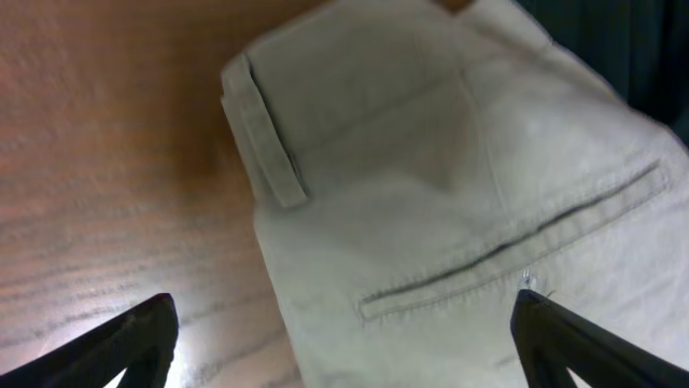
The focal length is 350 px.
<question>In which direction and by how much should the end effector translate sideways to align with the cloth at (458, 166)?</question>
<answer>43 mm right.</answer>
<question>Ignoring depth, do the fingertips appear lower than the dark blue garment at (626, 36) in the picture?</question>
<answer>Yes.</answer>
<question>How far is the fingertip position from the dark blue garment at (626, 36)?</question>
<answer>206 mm.</answer>
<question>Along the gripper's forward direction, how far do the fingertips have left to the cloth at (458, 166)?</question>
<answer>51 mm.</answer>
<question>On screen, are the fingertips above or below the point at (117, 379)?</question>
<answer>Above.</answer>
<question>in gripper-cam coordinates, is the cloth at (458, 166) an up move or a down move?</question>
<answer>Up.</answer>
